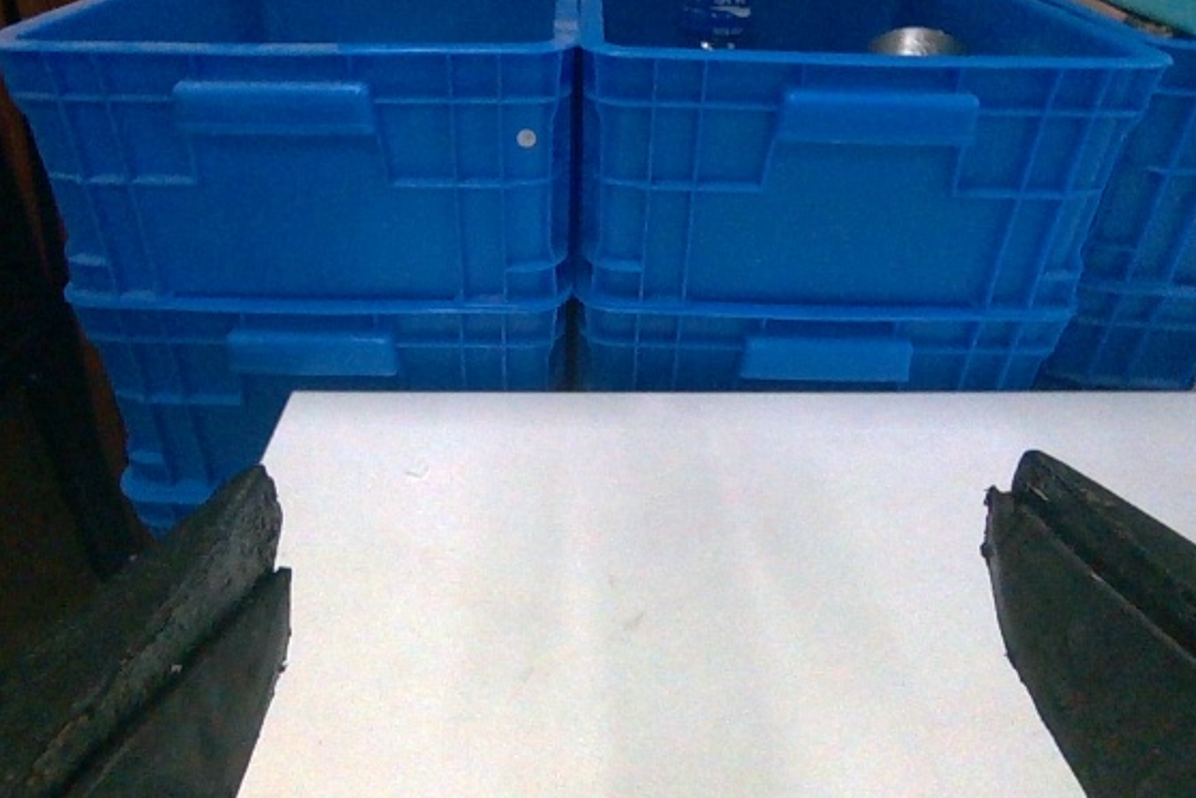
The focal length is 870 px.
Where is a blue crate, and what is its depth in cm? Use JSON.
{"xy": [271, 116], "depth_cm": 44.7}
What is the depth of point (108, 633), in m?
0.074
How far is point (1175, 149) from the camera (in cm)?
51.4
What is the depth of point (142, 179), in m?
0.479
